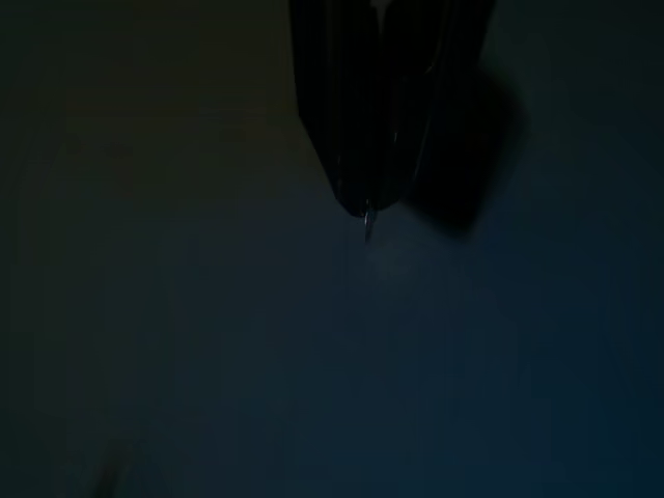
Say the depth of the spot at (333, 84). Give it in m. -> The spot at (333, 84) lies at roughly 0.070 metres from the camera.
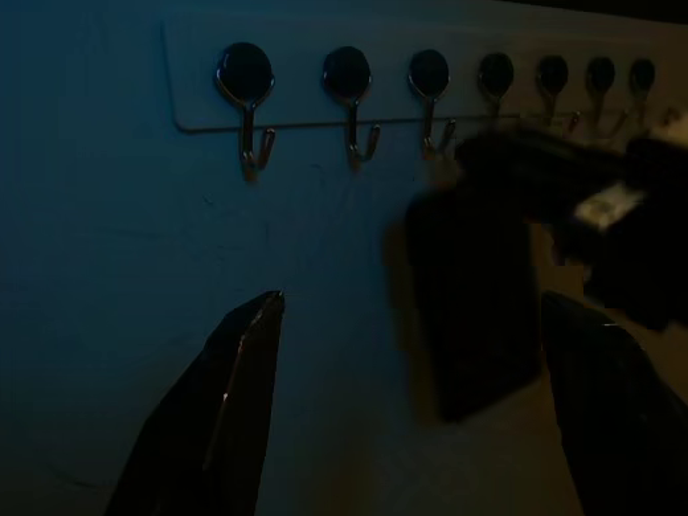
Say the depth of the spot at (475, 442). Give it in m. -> The spot at (475, 442) lies at roughly 0.287 metres from the camera.
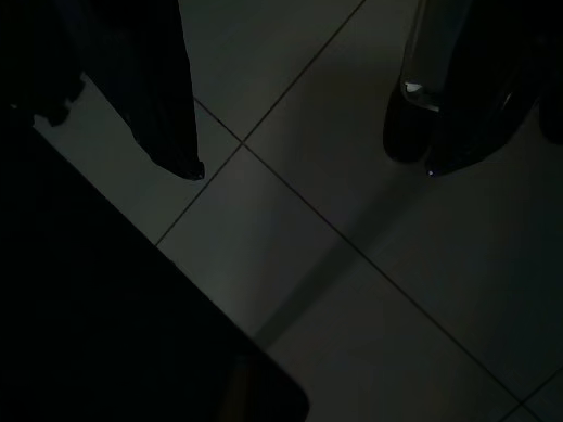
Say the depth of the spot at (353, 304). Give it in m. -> The spot at (353, 304) lies at roughly 0.726 metres from the camera.
